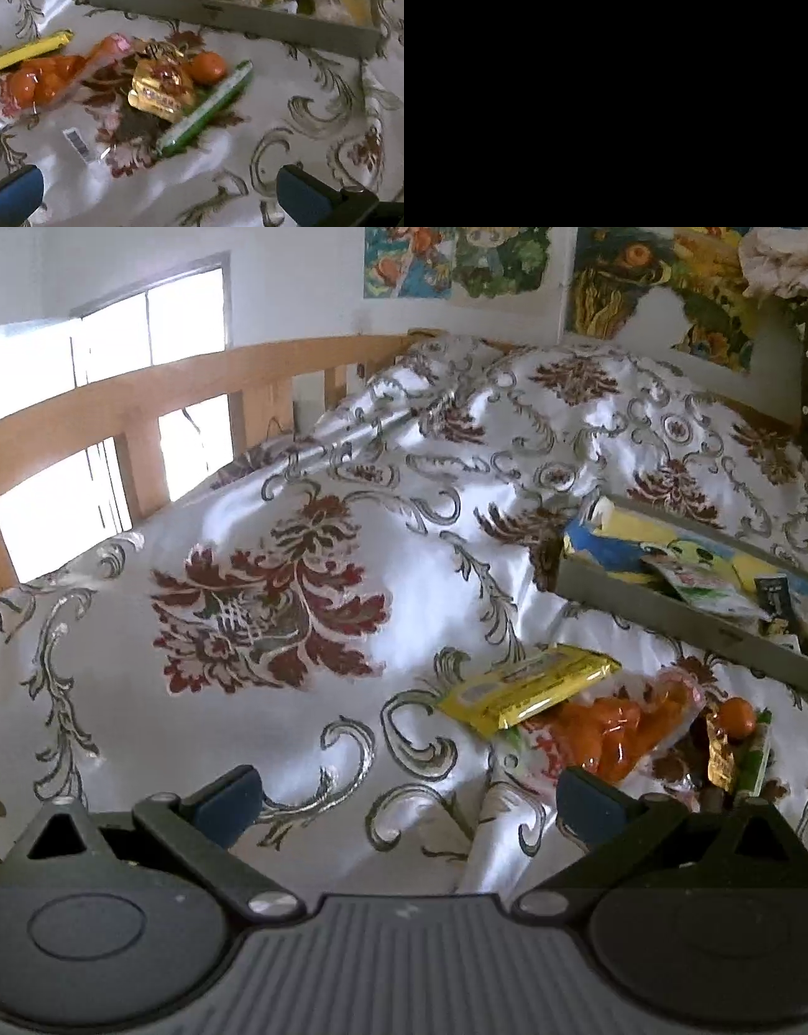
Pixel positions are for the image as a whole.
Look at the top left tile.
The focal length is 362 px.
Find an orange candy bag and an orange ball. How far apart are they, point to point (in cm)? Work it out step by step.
Orange candy bag: pixel (47, 82), depth ≈ 29.1 cm
Orange ball: pixel (207, 67), depth ≈ 33.8 cm
Offset in the image plane ≈ 13.8 cm
Depth offset = 33.8 - 29.1 = 4.7 cm
Distance = √(offset in the image plane² + depth offset²) = √(13.8² + 4.7²) = 14.6 cm
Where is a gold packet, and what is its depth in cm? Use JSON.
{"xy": [161, 83], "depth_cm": 31.2}
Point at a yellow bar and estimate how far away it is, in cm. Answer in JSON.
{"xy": [23, 54], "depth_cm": 31.3}
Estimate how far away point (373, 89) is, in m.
0.277
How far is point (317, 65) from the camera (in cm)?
34.6
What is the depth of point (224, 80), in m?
0.327
